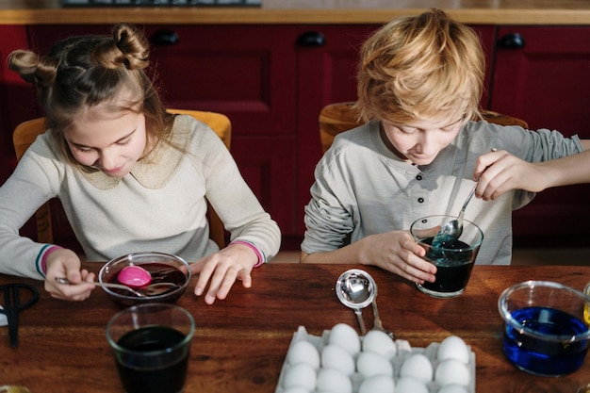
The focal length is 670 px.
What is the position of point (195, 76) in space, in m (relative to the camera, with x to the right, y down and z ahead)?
(-0.36, -0.44, 2.47)

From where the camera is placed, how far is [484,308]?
107cm

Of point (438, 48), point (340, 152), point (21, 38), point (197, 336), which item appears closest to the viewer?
point (197, 336)

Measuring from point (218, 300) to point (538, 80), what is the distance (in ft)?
6.01

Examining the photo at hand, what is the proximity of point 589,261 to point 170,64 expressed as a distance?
74.0 inches

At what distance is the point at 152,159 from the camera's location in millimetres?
1494

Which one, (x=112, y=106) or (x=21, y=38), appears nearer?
(x=112, y=106)

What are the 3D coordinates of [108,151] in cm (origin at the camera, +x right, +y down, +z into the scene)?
(-36, -9, 129)

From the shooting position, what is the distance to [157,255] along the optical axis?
116 cm

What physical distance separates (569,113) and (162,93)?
153 cm

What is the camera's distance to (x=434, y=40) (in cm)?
127

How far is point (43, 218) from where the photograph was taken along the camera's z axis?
4.98ft

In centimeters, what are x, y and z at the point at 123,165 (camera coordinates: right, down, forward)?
(-34, -6, 135)

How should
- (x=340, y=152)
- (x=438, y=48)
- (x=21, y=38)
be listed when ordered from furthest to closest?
(x=21, y=38) → (x=340, y=152) → (x=438, y=48)

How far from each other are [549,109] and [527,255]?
25.1 inches

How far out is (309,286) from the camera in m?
1.14

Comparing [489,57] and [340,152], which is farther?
[489,57]

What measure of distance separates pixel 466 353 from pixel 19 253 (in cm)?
78

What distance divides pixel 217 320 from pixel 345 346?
0.73 feet

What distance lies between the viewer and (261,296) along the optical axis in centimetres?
112

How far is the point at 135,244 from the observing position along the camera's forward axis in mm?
1538

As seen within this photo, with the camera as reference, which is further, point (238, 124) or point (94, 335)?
point (238, 124)

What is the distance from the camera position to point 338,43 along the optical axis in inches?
94.3
